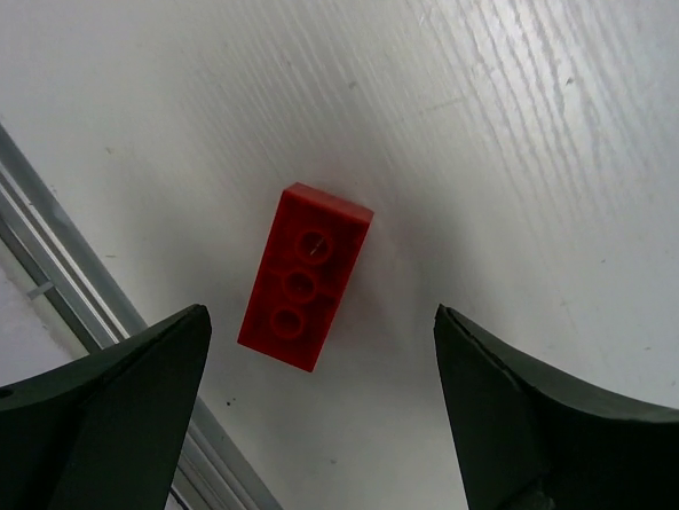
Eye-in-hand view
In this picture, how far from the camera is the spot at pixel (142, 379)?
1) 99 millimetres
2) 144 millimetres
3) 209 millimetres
1
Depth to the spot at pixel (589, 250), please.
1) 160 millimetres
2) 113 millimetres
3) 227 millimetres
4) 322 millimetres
1
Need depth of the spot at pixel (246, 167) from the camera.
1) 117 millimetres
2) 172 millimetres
2
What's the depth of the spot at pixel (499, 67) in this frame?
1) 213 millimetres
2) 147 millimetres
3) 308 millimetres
2
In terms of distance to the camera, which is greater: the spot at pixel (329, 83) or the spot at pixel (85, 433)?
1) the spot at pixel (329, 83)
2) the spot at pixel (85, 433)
1
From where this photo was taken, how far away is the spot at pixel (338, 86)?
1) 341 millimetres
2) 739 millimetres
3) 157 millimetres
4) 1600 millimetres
3
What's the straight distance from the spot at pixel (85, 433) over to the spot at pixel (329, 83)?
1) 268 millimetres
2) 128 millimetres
2
